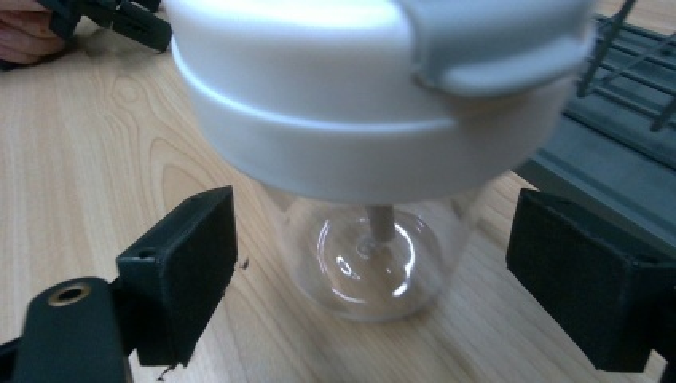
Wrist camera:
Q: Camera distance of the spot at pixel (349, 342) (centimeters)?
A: Roughly 12.6 centimeters from the viewpoint.
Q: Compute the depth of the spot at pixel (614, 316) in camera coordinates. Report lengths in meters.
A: That's 0.063 meters.
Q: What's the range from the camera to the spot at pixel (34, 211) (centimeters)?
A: Depth: 17.8 centimeters.
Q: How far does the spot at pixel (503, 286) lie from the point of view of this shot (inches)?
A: Somewhere near 5.3 inches.
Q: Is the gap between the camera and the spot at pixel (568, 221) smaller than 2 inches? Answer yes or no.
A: No.
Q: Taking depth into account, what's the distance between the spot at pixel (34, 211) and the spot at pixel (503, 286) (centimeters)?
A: Estimated: 22.8 centimeters.
